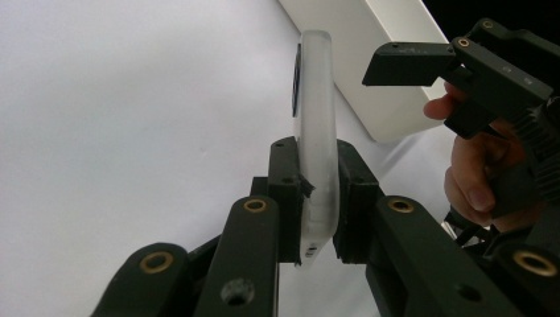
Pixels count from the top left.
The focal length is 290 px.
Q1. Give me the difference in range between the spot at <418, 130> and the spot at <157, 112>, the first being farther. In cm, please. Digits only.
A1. 6.1

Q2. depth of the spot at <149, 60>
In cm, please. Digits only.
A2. 25.4

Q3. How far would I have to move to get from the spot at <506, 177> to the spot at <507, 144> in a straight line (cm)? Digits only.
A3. 2.6

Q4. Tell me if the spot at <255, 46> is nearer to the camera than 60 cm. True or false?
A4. True

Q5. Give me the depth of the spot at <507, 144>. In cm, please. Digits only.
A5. 18.0

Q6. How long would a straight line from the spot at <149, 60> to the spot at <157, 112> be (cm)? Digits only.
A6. 5.1

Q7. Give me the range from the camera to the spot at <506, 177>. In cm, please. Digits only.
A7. 16.8

